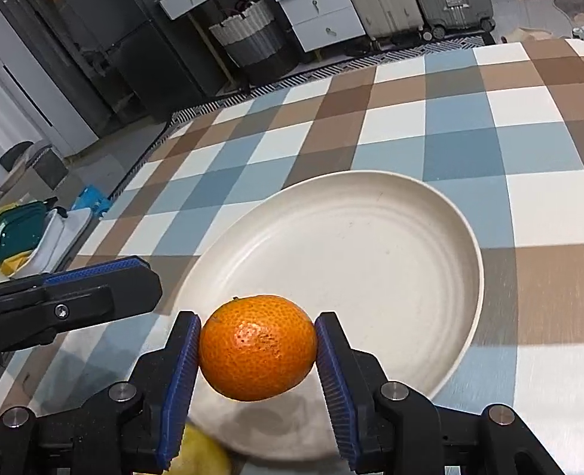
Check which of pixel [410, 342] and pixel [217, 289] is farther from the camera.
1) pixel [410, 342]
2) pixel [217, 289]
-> 2) pixel [217, 289]
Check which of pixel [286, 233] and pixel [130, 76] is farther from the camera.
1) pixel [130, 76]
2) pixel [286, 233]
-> 1) pixel [130, 76]
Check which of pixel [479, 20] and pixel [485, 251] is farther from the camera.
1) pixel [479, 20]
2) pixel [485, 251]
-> 1) pixel [479, 20]
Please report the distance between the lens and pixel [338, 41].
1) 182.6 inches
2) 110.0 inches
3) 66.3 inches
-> 3) 66.3 inches
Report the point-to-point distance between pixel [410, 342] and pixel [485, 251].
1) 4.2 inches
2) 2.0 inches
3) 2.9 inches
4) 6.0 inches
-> 3) 2.9 inches
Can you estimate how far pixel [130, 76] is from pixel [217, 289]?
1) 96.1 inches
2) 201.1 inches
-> 1) 96.1 inches
